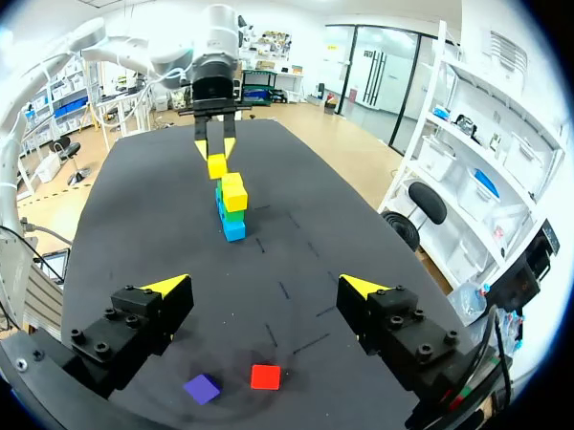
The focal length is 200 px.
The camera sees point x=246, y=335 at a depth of 22.5 centimeters.
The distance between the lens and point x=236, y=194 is 28.5 centimeters.
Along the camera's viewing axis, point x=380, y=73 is 291.5 centimeters out.
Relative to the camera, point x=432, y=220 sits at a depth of 95.5 centimeters.
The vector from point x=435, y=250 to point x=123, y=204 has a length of 178.9 centimeters.
